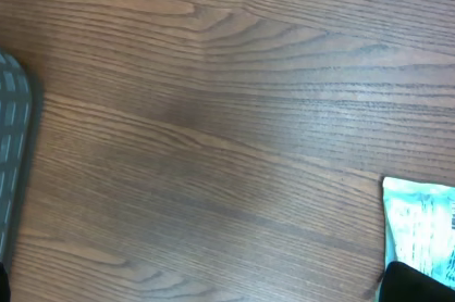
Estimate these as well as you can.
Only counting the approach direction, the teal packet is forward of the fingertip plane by 20.7 centimeters.
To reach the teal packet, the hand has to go right.
